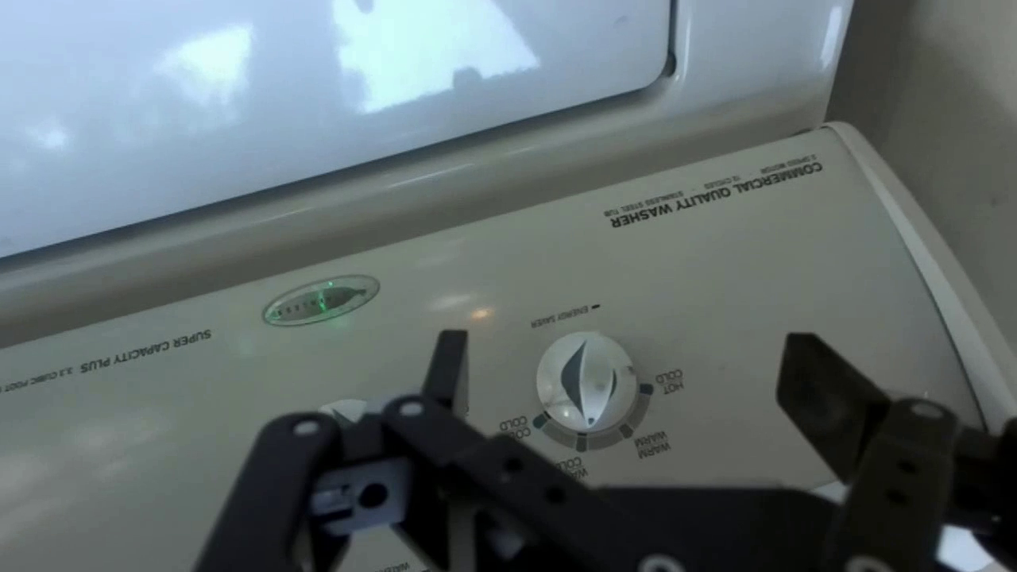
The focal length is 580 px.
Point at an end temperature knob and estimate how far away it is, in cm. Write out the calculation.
Position in the image: (588, 381)
Opposite edges: (537, 394), (634, 370)
Apparent size = √((634 - 537)² + (394 - 370)²) = 100 px
Actual size ≈ 3.9 cm
Depth = focal length · actual size / apparent size = 580 · 3.9 / 100 = 22.6 cm
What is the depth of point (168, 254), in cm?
25.9
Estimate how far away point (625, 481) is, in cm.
22.8
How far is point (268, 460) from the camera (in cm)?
9.8
